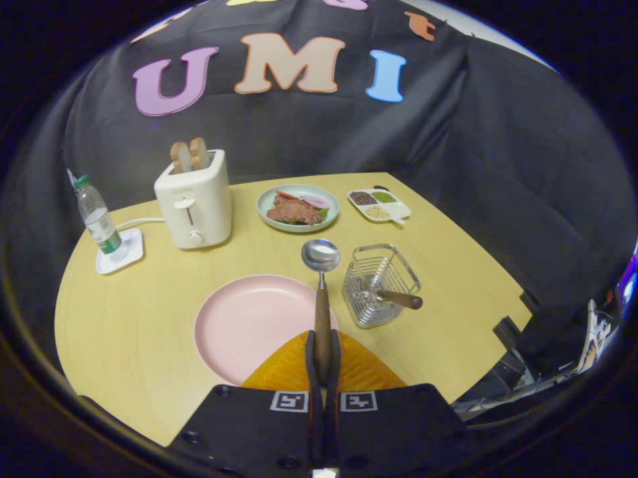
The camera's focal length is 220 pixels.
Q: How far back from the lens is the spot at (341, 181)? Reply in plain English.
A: 728 mm, roughly.
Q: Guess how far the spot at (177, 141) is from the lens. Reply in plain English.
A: Looks like 514 mm.
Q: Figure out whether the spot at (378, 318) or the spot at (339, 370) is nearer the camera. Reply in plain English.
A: It's the spot at (339, 370).
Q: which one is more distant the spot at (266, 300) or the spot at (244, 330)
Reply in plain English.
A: The spot at (266, 300) lies farther out.
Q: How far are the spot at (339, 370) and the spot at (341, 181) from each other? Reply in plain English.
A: 712 mm
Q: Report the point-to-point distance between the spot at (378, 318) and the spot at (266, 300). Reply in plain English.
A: The distance is about 172 mm.
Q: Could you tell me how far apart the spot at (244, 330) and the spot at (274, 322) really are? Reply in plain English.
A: Around 45 mm.
